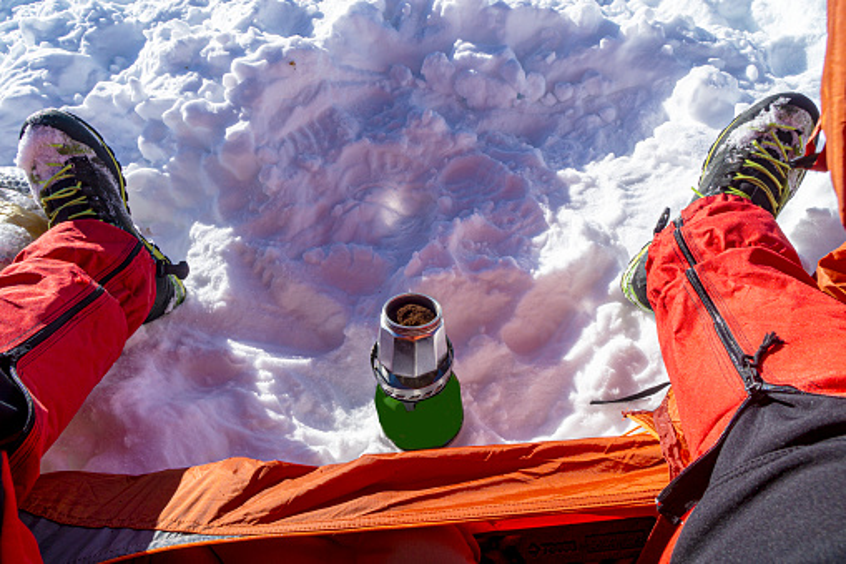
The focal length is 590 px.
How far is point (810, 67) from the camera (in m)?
0.797
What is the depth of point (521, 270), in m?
0.595
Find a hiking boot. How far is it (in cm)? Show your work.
Pixel: (747, 167)
Edges: (624, 293), (811, 102)
Span in pixels = sqrt((811 - 624)^2 + (293 - 102)^2) = 267 px
True span ≈ 28.0 cm
Depth = focal length * true span / span in pixels = 590 * 28.0 / 267 = 61.9 cm
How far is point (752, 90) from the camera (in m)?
0.768
